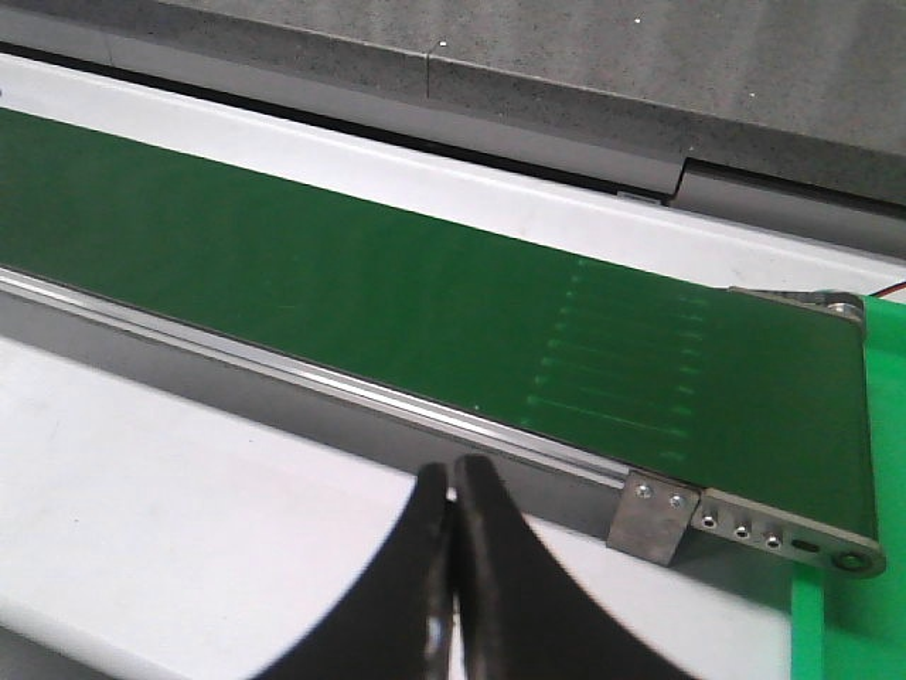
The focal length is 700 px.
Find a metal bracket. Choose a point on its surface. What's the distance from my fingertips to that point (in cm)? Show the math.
Where the fingertips would meet: at (466, 515), depth: about 11.7 cm
Metal bracket: at (656, 509), depth: about 33.9 cm
Ahead = object depth - fingertip depth = 33.9 - 11.7 = 22.2 cm
Right of the fingertips: about 9.8 cm
Down from the fingertips: about 5.8 cm
Total distance = sqrt(ahead^2 + right^2 + down^2) = sqrt(22.2^2 + 9.8^2 + 5.8^2) = 25.0 cm
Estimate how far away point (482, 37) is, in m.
0.602
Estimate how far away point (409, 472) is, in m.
0.403
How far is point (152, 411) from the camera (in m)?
0.426
